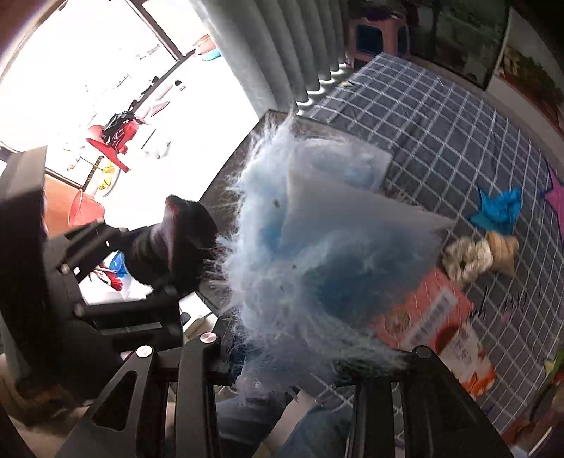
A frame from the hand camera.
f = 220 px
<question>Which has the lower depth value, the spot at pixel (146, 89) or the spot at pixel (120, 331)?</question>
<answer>The spot at pixel (120, 331)</answer>
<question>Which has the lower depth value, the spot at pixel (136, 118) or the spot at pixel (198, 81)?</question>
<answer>The spot at pixel (136, 118)</answer>
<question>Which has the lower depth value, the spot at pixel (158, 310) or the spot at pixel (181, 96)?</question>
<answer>The spot at pixel (158, 310)</answer>
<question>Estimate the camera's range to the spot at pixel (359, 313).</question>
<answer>About 0.07 meters</answer>
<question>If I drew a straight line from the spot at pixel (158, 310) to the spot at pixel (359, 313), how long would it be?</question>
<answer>About 0.11 meters</answer>
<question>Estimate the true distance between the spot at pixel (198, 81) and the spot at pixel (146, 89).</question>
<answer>About 0.60 meters</answer>
